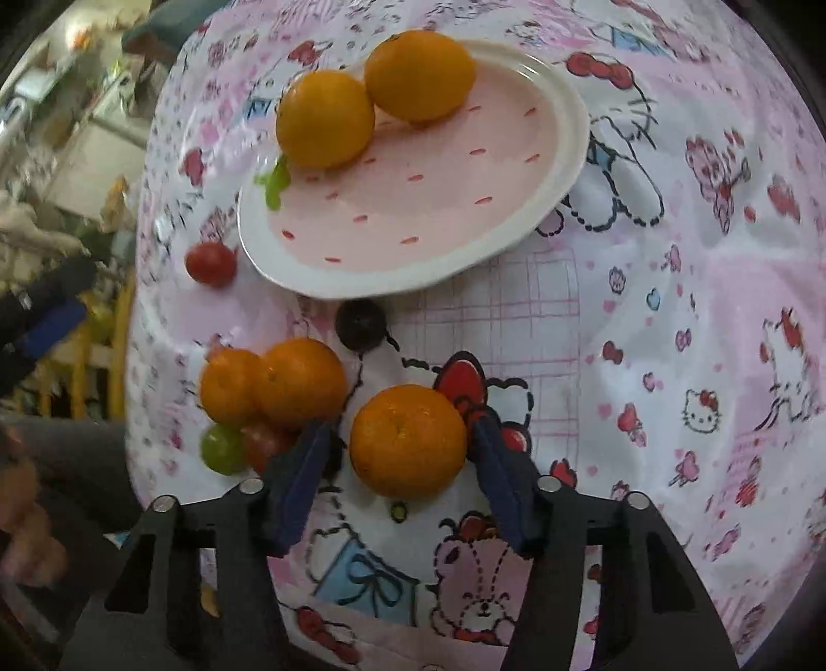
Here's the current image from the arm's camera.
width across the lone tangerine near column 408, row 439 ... 4.1 cm
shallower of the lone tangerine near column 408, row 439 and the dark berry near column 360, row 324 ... the lone tangerine
